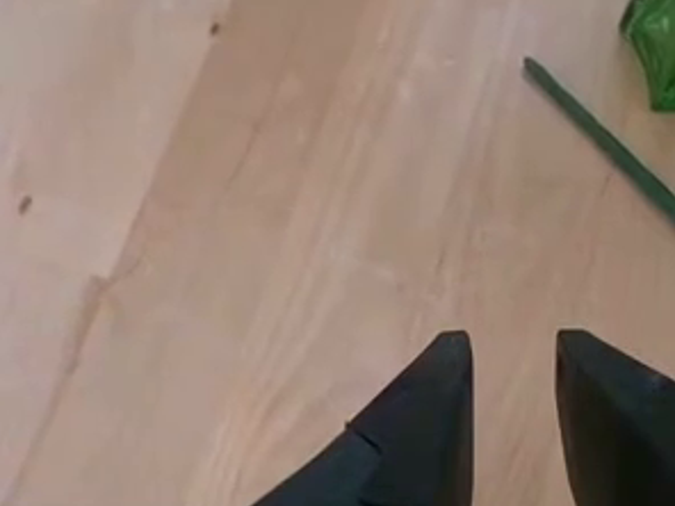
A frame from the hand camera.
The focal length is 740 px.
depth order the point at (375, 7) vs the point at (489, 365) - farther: the point at (375, 7)
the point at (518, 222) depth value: 22.4 cm
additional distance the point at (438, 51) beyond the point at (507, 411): 3.9 cm
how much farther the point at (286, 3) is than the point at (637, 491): 19.3 cm
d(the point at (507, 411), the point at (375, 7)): 14.4 cm
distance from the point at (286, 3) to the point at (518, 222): 11.4 cm
